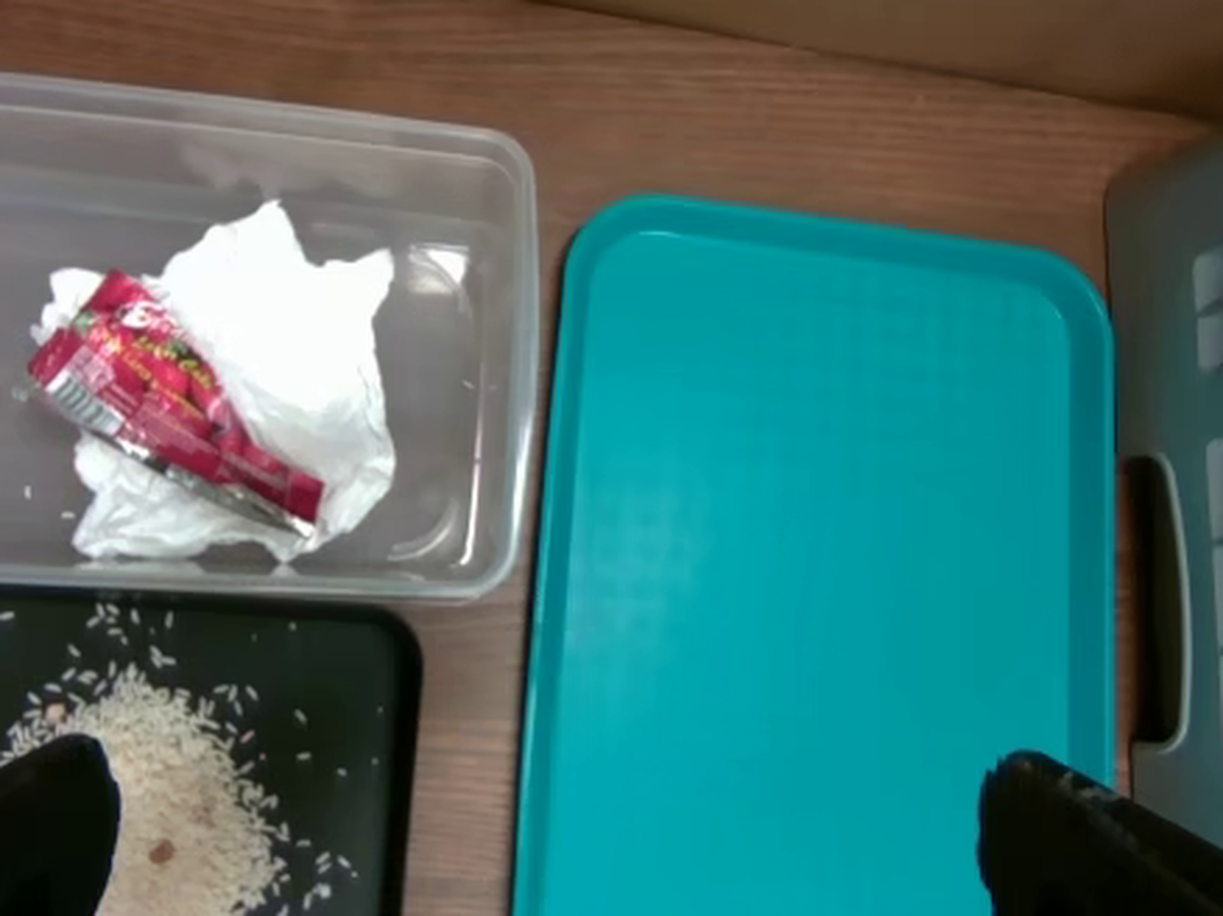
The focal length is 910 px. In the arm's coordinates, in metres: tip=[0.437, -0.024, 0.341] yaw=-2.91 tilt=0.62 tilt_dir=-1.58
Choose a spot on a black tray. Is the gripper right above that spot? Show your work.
Black tray: at (330, 657)
Going straight down, the gripper lands at: (423, 639)
Offset right in the picture ≈ -0.043 m
Offset up in the picture ≈ -0.008 m
Picture right, in the arm's axes = (cos(yaw), sin(yaw)) = (cos(-2.91), sin(-2.91)) = (-0.973, -0.230)
Picture up, in the arm's axes = (-sin(yaw), cos(yaw)) = (0.230, -0.973)
Move = offset right × picture right + offset up × picture up = -0.043 × (-0.973, -0.230) + (-0.008) × (0.230, -0.973) = (0.040, 0.018) m
New position = tip + move = (0.437, -0.024) + (0.040, 0.018) = (0.477, -0.006) m
Distance to move = √(0.040² + 0.018²) = 0.044 m
Lined up (within 0.02 m)? 0.044 ≥ 0.02, so no
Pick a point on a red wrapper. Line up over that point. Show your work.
Red wrapper: at (118, 375)
Going straight down, the gripper lands at: (423, 639)
Offset right in the picture ≈ -0.132 m
Offset up in the picture ≈ 0.110 m
Picture right, in the arm's axes = (cos(yaw), sin(yaw)) = (cos(-2.91), sin(-2.91)) = (-0.973, -0.230)
Picture up, in the arm's axes = (-sin(yaw), cos(yaw)) = (0.230, -0.973)
Move = offset right × picture right + offset up × picture up = -0.132 × (-0.973, -0.230) + 0.110 × (0.230, -0.973) = (0.154, -0.077) m
New position = tip + move = (0.437, -0.024) + (0.154, -0.077) = (0.591, -0.101) m
Distance to move = √(0.154² + (-0.077)²) = 0.172 m
Lined up before the move (within 0.02 m)? 0.172 ≥ 0.02, so no
